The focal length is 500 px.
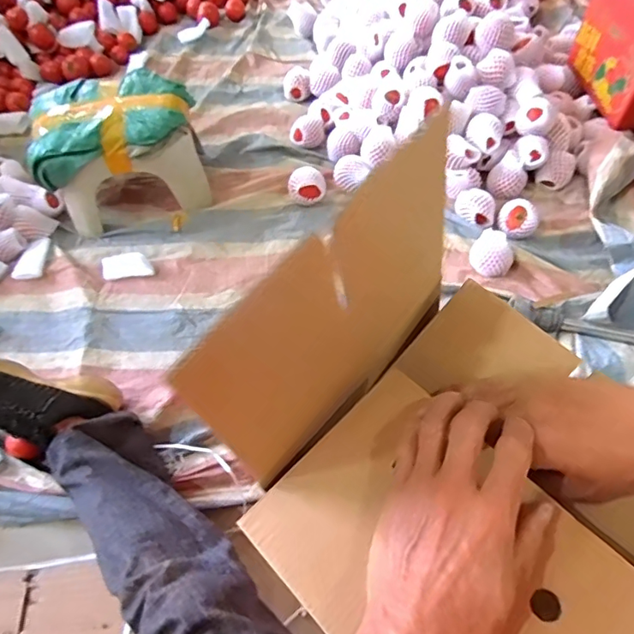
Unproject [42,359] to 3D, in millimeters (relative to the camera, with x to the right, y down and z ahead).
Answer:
(-494, 76, 902)

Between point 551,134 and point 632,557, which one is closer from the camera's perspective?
point 632,557

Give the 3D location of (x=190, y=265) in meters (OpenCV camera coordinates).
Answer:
(-0.258, -0.106, 1.024)

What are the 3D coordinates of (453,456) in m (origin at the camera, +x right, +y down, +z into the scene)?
(0.093, 0.095, 0.341)

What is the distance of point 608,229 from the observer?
952 mm

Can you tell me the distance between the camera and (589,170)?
106.6cm

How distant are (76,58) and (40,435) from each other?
111.1cm

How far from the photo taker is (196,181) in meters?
1.075

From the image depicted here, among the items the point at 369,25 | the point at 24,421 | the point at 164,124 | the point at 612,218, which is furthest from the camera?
the point at 369,25

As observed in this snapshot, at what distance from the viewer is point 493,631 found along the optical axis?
28.1cm

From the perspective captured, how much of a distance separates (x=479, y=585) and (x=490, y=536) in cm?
2.8

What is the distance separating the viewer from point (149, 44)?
150.7 cm

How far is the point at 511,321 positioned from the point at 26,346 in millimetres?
864

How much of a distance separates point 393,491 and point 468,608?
8.4cm

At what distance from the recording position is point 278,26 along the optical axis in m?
1.542

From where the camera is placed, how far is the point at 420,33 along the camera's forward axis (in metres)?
1.174

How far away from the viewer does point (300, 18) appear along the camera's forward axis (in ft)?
4.827

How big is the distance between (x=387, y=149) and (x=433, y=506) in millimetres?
921

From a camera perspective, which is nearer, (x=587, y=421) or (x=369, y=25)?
(x=587, y=421)

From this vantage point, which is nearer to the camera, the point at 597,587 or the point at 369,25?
the point at 597,587

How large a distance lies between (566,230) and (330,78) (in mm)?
686

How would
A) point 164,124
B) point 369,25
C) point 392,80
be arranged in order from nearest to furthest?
point 164,124, point 392,80, point 369,25

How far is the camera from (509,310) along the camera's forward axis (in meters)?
0.428
